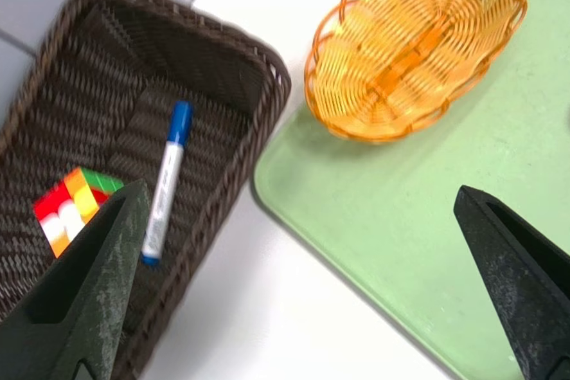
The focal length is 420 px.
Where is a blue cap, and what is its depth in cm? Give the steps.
Location: (182, 110)
Edges: (177, 143), (184, 100)
Span in the image = sqrt((184 - 177)^2 + (143 - 100)^2) = 44 px
Actual span ≈ 4.0 cm
Depth = focal length * actual span / span in the image = 420 * 4.0 / 44 = 38.2 cm
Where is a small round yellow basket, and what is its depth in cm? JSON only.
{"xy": [411, 39], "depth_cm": 33.3}
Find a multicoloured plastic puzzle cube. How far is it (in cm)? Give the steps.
Location: (65, 208)
Edges: (44, 232), (98, 173)
Span in the image = sqrt((98 - 44)^2 + (232 - 173)^2) = 80 px
Actual span ≈ 6.4 cm
Depth = focal length * actual span / span in the image = 420 * 6.4 / 80 = 33.6 cm
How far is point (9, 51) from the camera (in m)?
0.314
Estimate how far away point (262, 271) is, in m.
0.361
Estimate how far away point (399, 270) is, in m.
0.329
